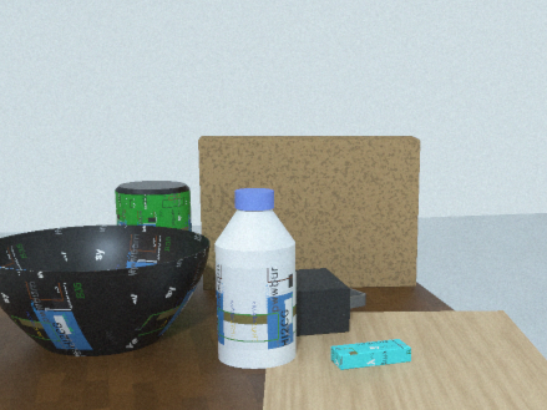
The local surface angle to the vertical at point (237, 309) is 0 degrees.
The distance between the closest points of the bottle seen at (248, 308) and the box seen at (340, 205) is 18.1 cm.
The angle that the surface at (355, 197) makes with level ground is 90 degrees.
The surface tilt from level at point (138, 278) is 78 degrees.
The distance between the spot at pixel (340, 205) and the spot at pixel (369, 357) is 25.9 cm.
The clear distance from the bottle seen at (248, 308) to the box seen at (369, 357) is 2.9 cm.
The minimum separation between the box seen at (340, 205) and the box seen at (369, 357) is 21.5 cm.
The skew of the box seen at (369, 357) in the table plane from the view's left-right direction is 15 degrees.
